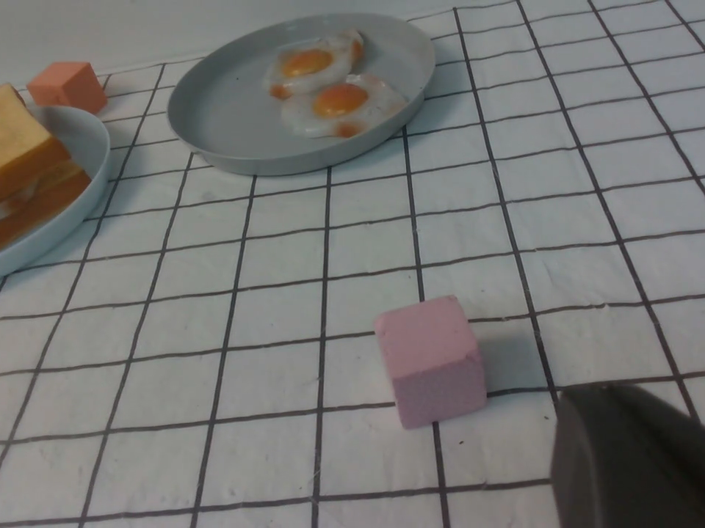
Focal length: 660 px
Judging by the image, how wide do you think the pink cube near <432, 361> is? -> 1.4 in
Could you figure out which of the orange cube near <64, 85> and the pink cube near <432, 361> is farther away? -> The orange cube
